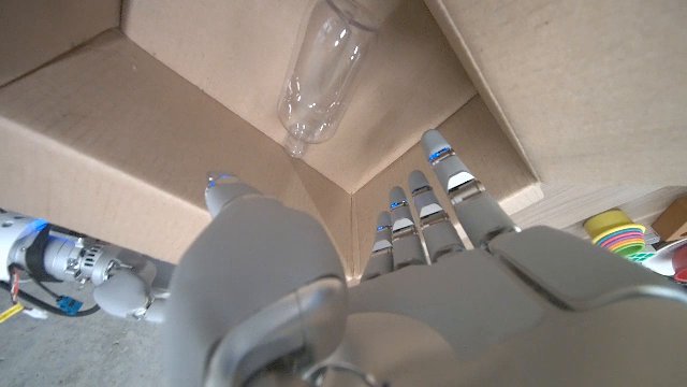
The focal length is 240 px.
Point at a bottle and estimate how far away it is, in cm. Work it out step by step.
Pixel: (321, 66)
Edges: (295, 66), (353, 89)
Apparent span = sqrt((353 - 295)**2 + (89 - 66)**2) = 62 px
Actual span ~ 6.2 cm
Depth = focal length * actual span / apparent span = 240 * 6.2 / 62 = 24.0 cm
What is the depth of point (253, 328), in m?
0.04
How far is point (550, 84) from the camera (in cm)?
11.1
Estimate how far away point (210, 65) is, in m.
0.24
